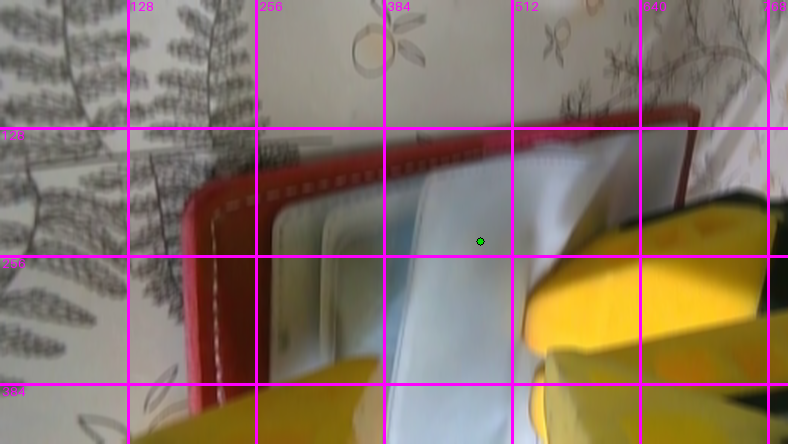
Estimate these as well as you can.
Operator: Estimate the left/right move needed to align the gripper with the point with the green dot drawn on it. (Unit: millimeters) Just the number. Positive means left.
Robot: -3
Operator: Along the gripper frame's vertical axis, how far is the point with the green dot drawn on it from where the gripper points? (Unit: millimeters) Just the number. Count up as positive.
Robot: 4
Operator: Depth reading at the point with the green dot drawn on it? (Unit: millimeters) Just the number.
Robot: 123
